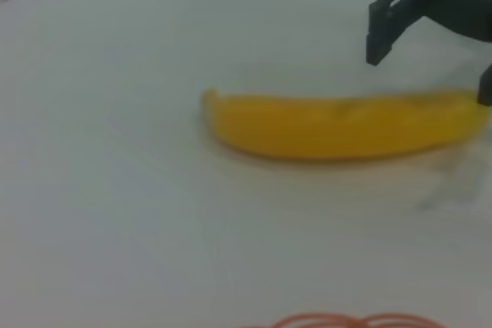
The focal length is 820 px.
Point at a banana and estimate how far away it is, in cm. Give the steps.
Position in the image: (266, 126)
Opposite edges: (208, 126), (485, 126)
Size in pixels = 485 - 208 = 277 px
Real size: about 17.8 cm
Distance = focal length * real size / size in pixels = 820 * 17.8 / 277 = 52.7 cm
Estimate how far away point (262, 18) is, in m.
0.762
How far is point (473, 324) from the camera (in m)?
0.371
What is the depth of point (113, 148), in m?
0.521
